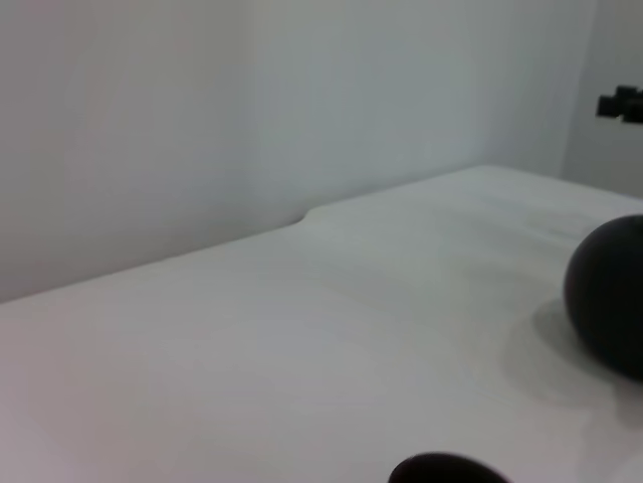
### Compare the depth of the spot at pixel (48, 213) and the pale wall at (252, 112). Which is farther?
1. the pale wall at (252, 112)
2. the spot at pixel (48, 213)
1

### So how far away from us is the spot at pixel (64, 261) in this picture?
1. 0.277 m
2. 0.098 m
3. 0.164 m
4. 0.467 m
4

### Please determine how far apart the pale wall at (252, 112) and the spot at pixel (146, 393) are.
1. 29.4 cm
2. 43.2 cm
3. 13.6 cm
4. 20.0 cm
1

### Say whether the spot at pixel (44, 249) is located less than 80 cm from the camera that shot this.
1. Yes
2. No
1

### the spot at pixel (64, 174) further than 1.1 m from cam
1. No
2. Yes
1

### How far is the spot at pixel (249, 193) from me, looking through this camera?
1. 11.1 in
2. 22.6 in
2

